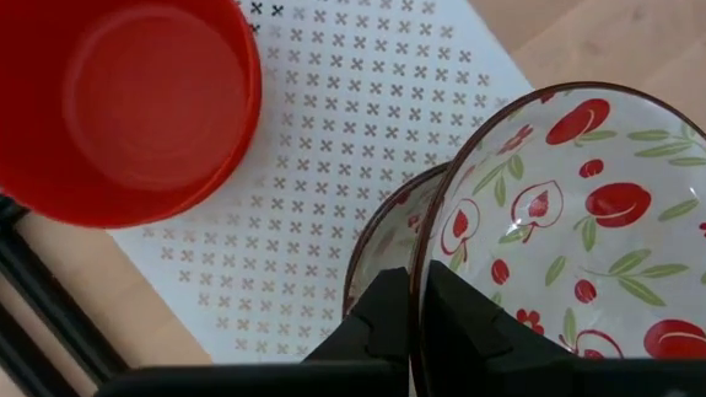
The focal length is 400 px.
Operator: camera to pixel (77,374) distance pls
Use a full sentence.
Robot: From the viewpoint of this photo, pixel (77,374) is 376 mm away.
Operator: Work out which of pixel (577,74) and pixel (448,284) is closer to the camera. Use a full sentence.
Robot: Weighing pixel (577,74) against pixel (448,284) for camera distance, the nearer is pixel (448,284).
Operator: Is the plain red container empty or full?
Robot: Empty
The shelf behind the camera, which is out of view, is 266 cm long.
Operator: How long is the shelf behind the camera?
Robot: 266 cm
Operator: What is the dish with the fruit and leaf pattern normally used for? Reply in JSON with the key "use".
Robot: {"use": "holding or serving food"}
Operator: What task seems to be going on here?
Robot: The gripper seems to be picking up or placing a patterned dish.
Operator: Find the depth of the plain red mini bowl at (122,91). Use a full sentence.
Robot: The camera sees the plain red mini bowl at (122,91) at a depth of 207 mm.
